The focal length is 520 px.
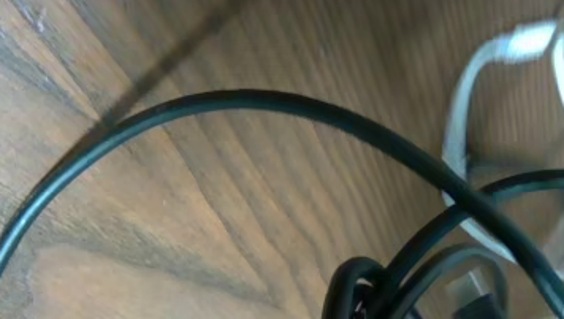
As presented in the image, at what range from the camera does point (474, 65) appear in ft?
0.610

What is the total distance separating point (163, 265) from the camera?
0.566ft

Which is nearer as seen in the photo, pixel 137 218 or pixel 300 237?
pixel 137 218

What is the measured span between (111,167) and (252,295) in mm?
82

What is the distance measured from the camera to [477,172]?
0.736 feet

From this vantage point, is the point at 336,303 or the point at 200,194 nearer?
the point at 336,303

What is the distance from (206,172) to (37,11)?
0.062 meters

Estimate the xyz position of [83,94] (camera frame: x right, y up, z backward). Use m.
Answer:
(-0.048, 0.016, -0.131)

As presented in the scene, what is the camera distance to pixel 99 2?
0.122m

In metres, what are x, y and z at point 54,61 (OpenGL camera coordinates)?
(-0.051, 0.022, -0.125)

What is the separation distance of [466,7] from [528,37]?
0.130ft

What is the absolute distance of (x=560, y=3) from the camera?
18.8cm

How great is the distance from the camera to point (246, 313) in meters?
0.205

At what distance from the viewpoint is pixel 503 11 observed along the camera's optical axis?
6.98 inches

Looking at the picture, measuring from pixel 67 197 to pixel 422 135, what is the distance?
122 millimetres

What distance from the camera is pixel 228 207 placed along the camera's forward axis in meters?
0.171

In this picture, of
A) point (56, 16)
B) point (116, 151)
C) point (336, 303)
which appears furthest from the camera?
point (116, 151)

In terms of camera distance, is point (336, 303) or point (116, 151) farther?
point (116, 151)

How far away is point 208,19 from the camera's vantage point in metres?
0.134

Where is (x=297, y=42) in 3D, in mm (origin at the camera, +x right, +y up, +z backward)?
(5, 33, -148)

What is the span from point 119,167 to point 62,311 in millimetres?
53

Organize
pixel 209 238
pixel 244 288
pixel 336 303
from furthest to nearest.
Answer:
pixel 244 288 → pixel 209 238 → pixel 336 303

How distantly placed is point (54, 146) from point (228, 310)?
0.311 feet
